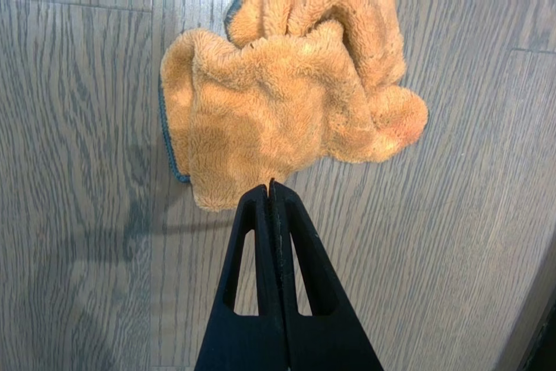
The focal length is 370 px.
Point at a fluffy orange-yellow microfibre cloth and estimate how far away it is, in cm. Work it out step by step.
Pixel: (285, 97)
Opposite edges: (163, 125), (402, 52)
Span in the image = √((402 - 163)² + (125 - 52)²) = 250 px
Real span ≈ 16.9 cm
Distance = focal length · real span / span in the image = 370 · 16.9 / 250 = 25.0 cm
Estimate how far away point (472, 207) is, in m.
0.303
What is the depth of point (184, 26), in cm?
25.2
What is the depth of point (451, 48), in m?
0.259
